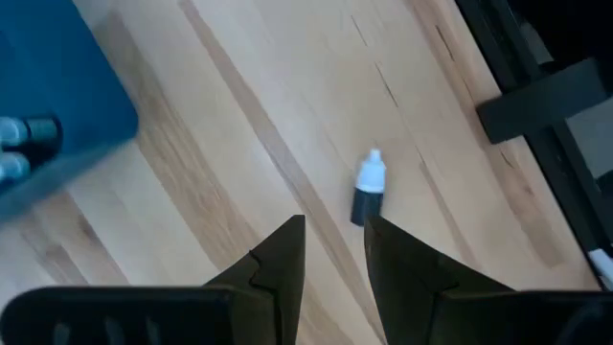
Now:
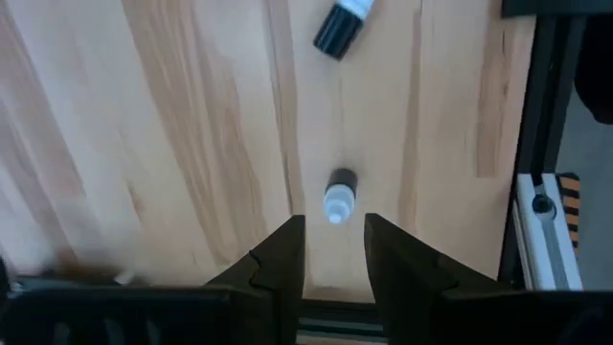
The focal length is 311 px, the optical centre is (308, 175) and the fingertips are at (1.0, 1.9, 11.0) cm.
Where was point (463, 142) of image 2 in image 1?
[516, 244]
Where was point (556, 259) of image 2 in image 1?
out of view
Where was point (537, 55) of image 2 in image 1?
[541, 158]
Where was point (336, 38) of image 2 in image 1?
[369, 213]
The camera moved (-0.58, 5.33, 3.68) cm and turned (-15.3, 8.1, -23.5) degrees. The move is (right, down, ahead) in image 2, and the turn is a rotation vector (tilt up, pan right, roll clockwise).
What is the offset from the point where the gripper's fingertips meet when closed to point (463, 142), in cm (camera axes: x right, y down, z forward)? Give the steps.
Same point in image 1: (516, 244)
Lens distortion: small
Corrected for the turn = (516, 244) rotated by (15.3, -8.1, 23.5) degrees = (427, 220)
Shift in y = 220 − 142 = 78 px
Pixels from centre = 220 − 175 = 45 px
Depth = (focal length × move down − pixels from centre × move ahead) ÷ shift = (311 × 5.33 − 45 × 3.68) ÷ 78 = (1657.63 − 165.6) ÷ 78 = 1492.03 ÷ 78 = 19.1 cm
Right of the camera = (x − centre x) × depth ÷ focal length = (463 − 308) × 19.1 ÷ 311 = 9.5 cm
Down from the camera = (y − centre y) × depth ÷ focal length = (142 − 175) × 19.1 ÷ 311 = -2.0 cm
Offset = (right, down, depth) − fingertips = (9.5, -2.0, 19.1) − (1.0, 1.9, 11.0) = (8.5, -3.9, 8.1) cm
If I closed now, would that point be between the fingertips? no
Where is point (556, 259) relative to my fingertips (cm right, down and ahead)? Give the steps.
Same point in image 1: out of view, so can't triangulate
Depth ≈ 17.2 cm
Right of the camera ≈ 13.9 cm
Down from the camera ≈ 4.7 cm
Offset = (right, down, depth) − fingertips = (13.9, 4.7, 17.2) − (1.0, 1.9, 11.0) = (12.9, 2.8, 6.2) cm
If I closed now, would that point be between the fingertips? no
